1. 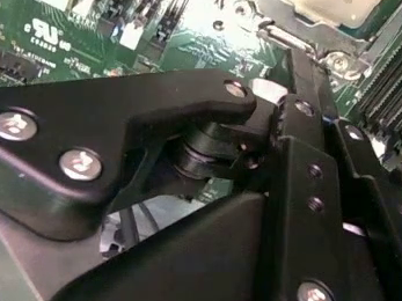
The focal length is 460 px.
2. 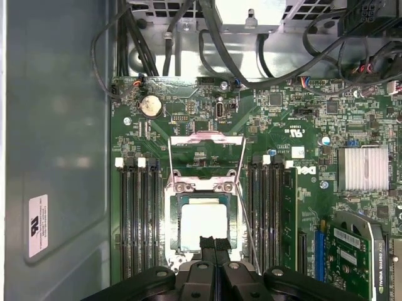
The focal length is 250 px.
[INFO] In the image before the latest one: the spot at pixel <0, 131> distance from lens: 2.8 inches
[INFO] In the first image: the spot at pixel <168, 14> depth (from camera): 7.5 inches
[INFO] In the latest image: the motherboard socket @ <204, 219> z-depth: 9.4 inches
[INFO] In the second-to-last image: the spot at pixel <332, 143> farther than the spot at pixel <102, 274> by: 2.1 inches
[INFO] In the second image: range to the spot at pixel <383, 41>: 9.9 inches
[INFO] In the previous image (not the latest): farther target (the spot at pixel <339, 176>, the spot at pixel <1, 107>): the spot at pixel <339, 176>
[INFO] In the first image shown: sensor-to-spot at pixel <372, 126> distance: 7.9 inches
